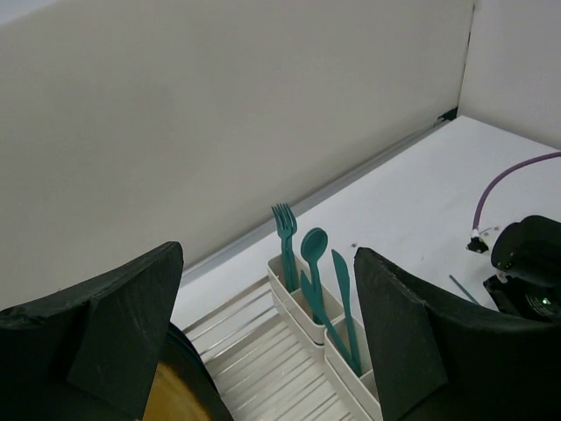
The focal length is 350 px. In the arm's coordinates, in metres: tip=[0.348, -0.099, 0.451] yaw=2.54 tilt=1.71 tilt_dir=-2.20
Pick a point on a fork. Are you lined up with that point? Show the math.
Fork: pixel (283, 227)
Where the gripper would land if lowered vertically: below the image
Gap right in the image ≈ -0.034 m
Gap up in the image ≈ 0.244 m
Image right, in the arm's axes = (cos(yaw), sin(yaw)) = (cos(2.54), sin(2.54)) = (-0.824, 0.566)
Image up, in the arm's axes = (-sin(yaw), cos(yaw)) = (-0.566, -0.824)
Move = gap right * image right + gap up * image up = -0.034 * (-0.824, 0.566) + 0.244 * (-0.566, -0.824) = (-0.110, -0.220) m
Goal = tip + move = (0.348, -0.099) + (-0.110, -0.220) = (0.238, -0.319) m
Length of the move = sqrt((-0.110)^2 + (-0.220)^2) = 0.246 m
Lined up (within 0.02 m)? 0.246 >= 0.02, so no
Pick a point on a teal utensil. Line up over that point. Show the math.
Teal utensil: pixel (342, 271)
Where the gripper would land if lowered vertically: below the image
Gap right in the image ≈ 0.037 m
Gap up in the image ≈ 0.141 m
Image right, in the arm's axes = (cos(yaw), sin(yaw)) = (cos(2.54), sin(2.54)) = (-0.824, 0.566)
Image up, in the arm's axes = (-sin(yaw), cos(yaw)) = (-0.566, -0.824)
Move = gap right * image right + gap up * image up = 0.037 * (-0.824, 0.566) + 0.141 * (-0.566, -0.824) = (-0.110, -0.095) m
Goal = tip + move = (0.348, -0.099) + (-0.110, -0.095) = (0.238, -0.194) m
Length of the move = sqrt((-0.110)^2 + (-0.095)^2) = 0.145 m
Lined up before the move (within 0.02 m)? 0.145 >= 0.02, so no
